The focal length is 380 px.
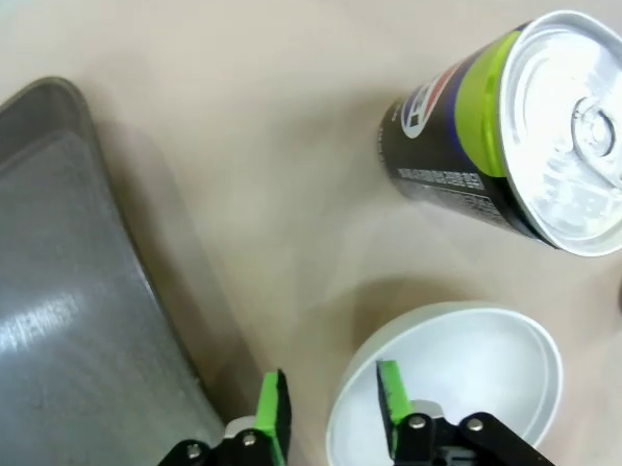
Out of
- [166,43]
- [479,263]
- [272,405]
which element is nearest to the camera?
[272,405]

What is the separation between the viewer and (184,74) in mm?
155

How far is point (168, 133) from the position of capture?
15.9cm

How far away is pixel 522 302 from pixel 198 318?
16.9cm

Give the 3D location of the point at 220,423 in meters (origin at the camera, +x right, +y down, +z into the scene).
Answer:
(-0.048, 0.100, 0.179)

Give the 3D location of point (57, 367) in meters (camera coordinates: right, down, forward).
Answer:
(-0.145, 0.076, 0.172)

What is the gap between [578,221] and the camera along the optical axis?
0.197 feet

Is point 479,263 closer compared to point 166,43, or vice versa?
point 166,43

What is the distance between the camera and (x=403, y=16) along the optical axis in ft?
0.51

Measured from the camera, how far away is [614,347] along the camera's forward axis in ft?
0.63

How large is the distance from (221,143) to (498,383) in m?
0.17

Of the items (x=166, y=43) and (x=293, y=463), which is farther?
(x=293, y=463)

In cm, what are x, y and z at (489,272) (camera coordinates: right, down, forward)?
(9.1, 2.0, 17.7)

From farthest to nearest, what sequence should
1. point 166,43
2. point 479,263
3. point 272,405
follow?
point 479,263 → point 166,43 → point 272,405

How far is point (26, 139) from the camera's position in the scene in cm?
14.8

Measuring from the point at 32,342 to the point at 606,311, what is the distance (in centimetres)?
35.2

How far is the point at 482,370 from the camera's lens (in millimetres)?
157

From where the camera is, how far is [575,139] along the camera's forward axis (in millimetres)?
56

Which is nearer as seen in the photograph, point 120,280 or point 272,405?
point 272,405

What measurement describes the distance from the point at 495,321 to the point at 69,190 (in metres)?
0.21

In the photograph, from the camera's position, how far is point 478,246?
17.5 cm

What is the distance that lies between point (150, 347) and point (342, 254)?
106 mm

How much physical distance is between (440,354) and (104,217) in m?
0.17
